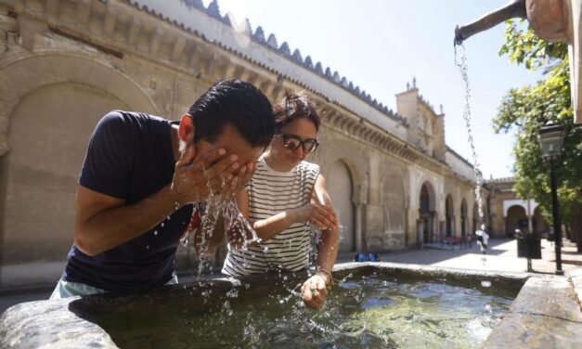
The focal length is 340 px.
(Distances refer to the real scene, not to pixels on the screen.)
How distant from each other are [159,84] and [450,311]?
7459mm

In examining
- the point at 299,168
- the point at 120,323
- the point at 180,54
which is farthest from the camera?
the point at 180,54

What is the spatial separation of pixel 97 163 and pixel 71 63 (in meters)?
6.41

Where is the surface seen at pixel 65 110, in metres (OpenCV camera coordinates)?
(-4.24, -1.20, 6.42)

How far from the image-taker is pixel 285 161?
6.91 feet

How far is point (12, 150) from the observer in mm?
5723

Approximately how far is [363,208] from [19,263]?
11.7m

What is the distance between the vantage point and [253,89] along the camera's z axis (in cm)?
135

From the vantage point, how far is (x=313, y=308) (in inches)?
61.7

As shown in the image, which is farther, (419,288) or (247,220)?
(419,288)

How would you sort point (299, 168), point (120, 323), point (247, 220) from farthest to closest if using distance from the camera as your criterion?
1. point (299, 168)
2. point (247, 220)
3. point (120, 323)

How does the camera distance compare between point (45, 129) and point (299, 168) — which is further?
point (45, 129)

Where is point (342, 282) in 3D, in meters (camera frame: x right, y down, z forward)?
(0.40, 0.83, 2.63)

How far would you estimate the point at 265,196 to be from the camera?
6.95 feet

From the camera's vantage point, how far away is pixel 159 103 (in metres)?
7.70

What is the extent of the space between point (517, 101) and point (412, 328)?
17174 millimetres

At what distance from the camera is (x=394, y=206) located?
17047 millimetres

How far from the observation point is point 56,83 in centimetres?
621

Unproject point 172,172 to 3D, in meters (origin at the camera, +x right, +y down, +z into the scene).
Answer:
(-0.52, -0.01, 1.49)

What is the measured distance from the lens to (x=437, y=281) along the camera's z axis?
9.04ft

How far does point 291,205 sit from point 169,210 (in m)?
1.03

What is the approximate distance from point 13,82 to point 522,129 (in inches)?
702

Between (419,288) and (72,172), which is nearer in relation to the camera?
(419,288)
